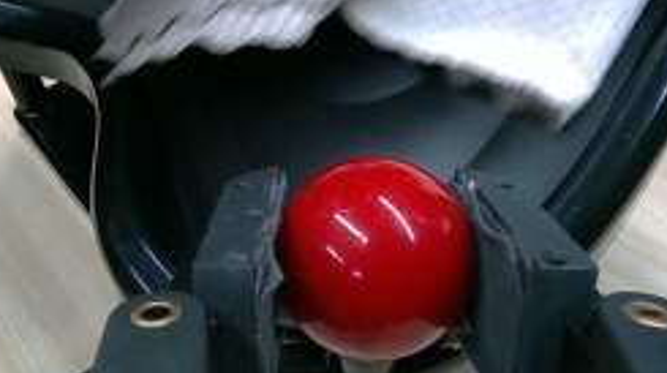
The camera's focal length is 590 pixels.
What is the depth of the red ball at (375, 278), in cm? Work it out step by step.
Physical size ≈ 3.1 cm
Edges: (375, 159), (375, 358)
Size in the image = 358 − 159 = 199 px
Depth = focal length × physical size / size in the image = 590 × 3.1 / 199 = 9.2 cm
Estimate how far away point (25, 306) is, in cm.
24.8
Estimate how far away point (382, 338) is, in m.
0.09
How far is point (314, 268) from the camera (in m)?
0.09
